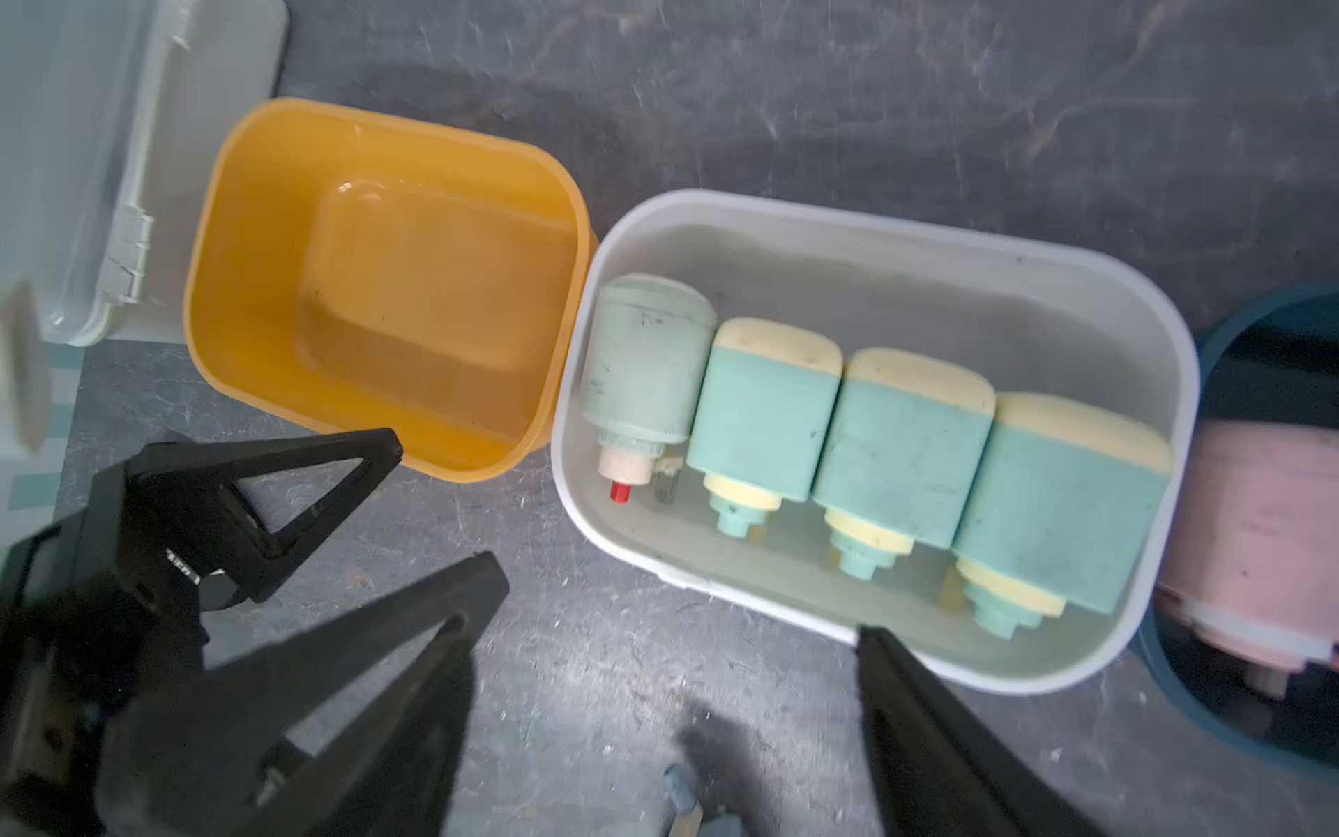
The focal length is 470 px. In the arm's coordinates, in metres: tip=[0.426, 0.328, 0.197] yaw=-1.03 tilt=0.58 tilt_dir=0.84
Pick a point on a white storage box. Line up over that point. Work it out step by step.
White storage box: pixel (1057, 321)
Going straight down, the gripper lands at: (718, 539)
Error right in the picture ≈ 0.156 m
Error up in the picture ≈ 0.097 m
Picture right, in the arm's axes = (cos(yaw), sin(yaw)) = (cos(-1.03), sin(-1.03)) = (0.515, -0.857)
Picture up, in the arm's axes = (-sin(yaw), cos(yaw)) = (0.857, 0.515)
Move = error right × picture right + error up × picture up = 0.156 × (0.515, -0.857) + 0.097 × (0.857, 0.515) = (0.163, -0.084) m
Target = tip + move = (0.426, 0.328) + (0.163, -0.084) = (0.589, 0.244) m
Length of the move = √(0.163² + (-0.084)²) = 0.183 m
Lined up before the move (within 0.02 m)? 0.183 ≥ 0.02, so no
